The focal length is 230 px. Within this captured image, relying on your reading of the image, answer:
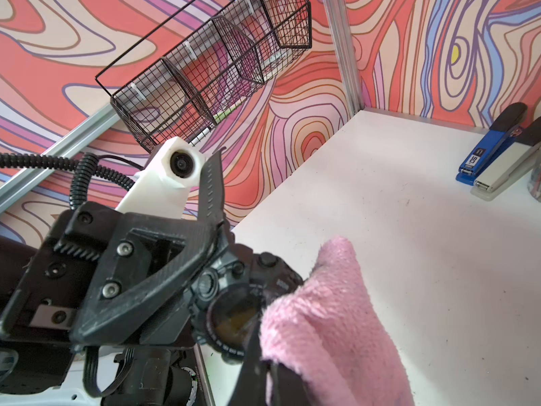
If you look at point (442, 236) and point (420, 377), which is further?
point (442, 236)

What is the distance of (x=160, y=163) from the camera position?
7.00 inches

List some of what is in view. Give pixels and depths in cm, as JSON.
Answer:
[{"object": "black plastic wristwatch", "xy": [242, 281], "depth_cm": 9.7}, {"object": "grey stapler", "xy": [501, 168], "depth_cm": 36.2}]

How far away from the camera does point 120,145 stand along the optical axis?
49.4 cm

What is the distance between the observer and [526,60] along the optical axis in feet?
1.215

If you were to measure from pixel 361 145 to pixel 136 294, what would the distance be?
61.9cm

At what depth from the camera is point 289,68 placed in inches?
23.66

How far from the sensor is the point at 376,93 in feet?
2.162

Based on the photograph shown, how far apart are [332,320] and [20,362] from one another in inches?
9.72

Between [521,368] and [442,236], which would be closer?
[521,368]

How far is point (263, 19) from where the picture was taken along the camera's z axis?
1.641 ft

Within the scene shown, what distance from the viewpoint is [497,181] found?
363mm

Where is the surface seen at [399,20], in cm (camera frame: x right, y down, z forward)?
(28.1, -37.1, 48.9)

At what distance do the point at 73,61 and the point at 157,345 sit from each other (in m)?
0.496

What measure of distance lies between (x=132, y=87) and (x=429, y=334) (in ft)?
2.054

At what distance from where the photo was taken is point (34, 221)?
1.578ft

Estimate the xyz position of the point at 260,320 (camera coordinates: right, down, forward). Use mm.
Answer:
(-4, 42, 88)

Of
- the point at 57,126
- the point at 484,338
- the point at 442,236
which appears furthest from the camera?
the point at 57,126
